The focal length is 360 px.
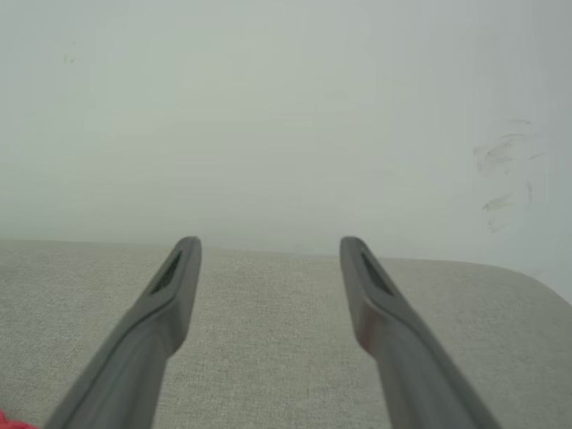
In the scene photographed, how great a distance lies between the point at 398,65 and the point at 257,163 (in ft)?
0.909

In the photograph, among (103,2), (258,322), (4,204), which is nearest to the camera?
(258,322)

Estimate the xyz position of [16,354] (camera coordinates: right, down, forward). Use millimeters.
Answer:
(-239, 124, 290)

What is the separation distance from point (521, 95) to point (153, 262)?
2.032ft

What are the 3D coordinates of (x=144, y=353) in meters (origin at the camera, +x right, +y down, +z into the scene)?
(-0.028, 0.028, 0.067)

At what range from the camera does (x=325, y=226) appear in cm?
67.6

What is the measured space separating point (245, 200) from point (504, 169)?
45.7 centimetres

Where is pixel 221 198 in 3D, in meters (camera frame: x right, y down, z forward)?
(-0.123, -0.030, 0.662)

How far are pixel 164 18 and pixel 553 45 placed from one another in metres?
0.603

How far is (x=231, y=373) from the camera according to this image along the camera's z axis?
0.938ft

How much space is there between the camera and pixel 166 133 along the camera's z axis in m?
0.621

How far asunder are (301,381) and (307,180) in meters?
0.412

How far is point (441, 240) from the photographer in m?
0.680

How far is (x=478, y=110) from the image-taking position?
593 millimetres

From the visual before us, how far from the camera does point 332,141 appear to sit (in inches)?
24.31

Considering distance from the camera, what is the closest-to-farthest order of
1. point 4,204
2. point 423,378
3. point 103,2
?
point 423,378 → point 103,2 → point 4,204

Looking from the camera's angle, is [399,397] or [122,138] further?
[122,138]

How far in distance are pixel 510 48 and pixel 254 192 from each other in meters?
0.466

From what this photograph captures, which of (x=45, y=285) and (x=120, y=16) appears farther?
(x=120, y=16)

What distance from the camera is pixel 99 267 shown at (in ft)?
1.432

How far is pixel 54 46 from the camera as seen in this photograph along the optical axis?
1.883ft

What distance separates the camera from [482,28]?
0.548 metres

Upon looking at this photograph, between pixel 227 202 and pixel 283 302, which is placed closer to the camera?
pixel 283 302
